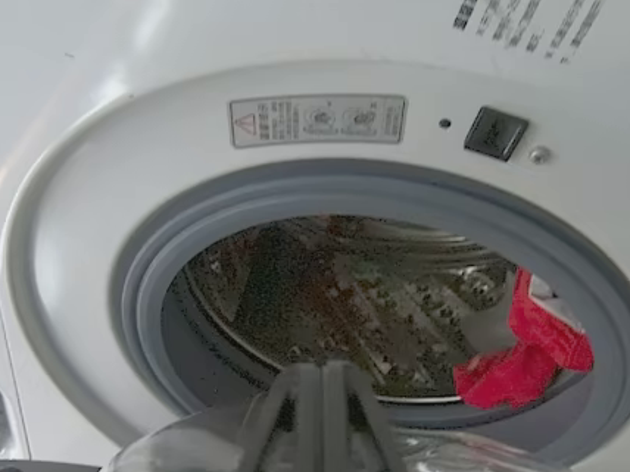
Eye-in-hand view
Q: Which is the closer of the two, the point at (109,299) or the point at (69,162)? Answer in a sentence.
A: Of the point at (109,299) and the point at (69,162), the one in front from the camera's view is the point at (69,162).
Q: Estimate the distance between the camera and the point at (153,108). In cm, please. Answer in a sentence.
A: The estimated depth of the point at (153,108) from the camera is 33.7 centimetres.
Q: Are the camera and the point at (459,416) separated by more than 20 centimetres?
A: yes
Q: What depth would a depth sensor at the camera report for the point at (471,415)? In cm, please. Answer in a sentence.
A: The distance between the lens and the point at (471,415) is 58.1 centimetres.
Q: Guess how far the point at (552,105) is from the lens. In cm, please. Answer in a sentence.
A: The camera sees the point at (552,105) at a depth of 30.2 centimetres.
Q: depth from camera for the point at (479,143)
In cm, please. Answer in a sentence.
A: Seen from the camera, the point at (479,143) lies at a depth of 32.2 centimetres.
